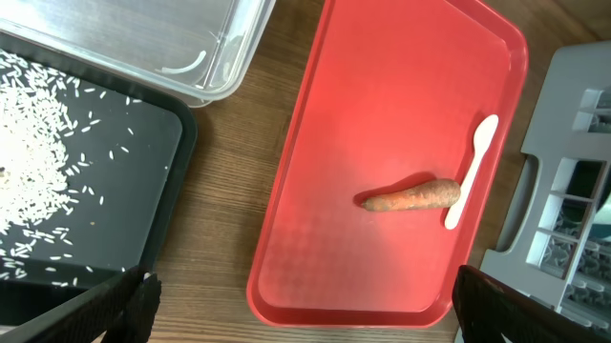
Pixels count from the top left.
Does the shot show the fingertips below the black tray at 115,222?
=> Yes
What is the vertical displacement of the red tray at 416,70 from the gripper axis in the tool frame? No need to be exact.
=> 2 centimetres up
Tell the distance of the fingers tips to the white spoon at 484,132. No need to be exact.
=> Approximately 39 centimetres
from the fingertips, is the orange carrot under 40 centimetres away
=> Yes
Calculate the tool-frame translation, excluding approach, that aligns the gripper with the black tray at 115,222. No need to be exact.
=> 16 centimetres left, 8 centimetres down
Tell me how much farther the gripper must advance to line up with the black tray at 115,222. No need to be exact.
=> Approximately 14 centimetres
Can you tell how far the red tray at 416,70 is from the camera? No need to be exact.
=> Approximately 35 centimetres
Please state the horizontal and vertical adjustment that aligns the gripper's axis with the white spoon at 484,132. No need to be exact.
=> 23 centimetres right, 6 centimetres down
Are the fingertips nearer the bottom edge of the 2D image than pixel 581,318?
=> No
